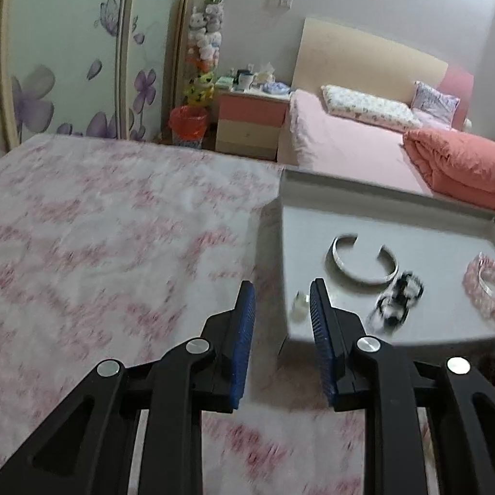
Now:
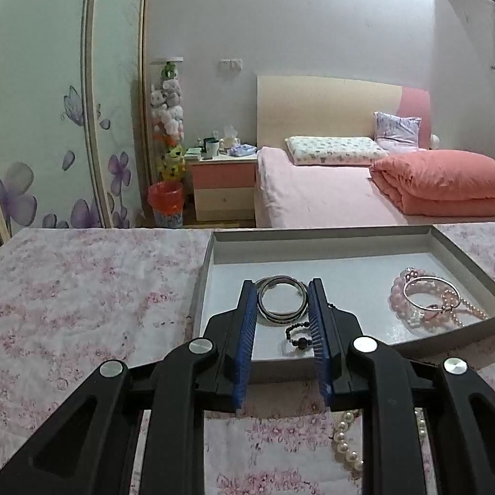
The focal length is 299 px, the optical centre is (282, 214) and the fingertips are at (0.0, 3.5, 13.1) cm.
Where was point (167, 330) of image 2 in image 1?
[228, 284]
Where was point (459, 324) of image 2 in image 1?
out of view
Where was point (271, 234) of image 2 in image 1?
[335, 182]
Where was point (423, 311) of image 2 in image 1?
out of view
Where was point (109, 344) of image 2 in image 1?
[148, 297]
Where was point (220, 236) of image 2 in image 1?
[288, 174]
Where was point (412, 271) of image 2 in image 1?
[483, 257]
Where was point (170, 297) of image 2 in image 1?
[229, 241]
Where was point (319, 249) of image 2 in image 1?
[383, 210]
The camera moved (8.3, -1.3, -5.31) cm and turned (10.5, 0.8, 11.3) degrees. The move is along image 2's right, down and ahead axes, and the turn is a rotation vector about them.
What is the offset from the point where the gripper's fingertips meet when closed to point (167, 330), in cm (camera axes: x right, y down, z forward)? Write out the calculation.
Match in image 1: (228, 284)
Lens distortion: too large to triangulate
Depth: about 25.9 cm
Right of the camera: about -11.1 cm
Down from the camera: about 11.3 cm
From the fingertips = (right, down, depth) - fingertips = (-11.1, 11.3, 25.9) - (0.0, 3.5, 13.1) = (-11.1, 7.8, 12.8) cm
Between the fingers? no
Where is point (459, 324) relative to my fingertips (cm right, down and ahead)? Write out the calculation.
Match in image 1: out of view, so can't triangulate
Depth: about 25.4 cm
Right of the camera: about 18.4 cm
Down from the camera: about 11.5 cm
From the fingertips = (right, down, depth) - fingertips = (18.4, 11.5, 25.4) - (0.0, 3.5, 13.1) = (18.4, 8.0, 12.3) cm
Between the fingers? no
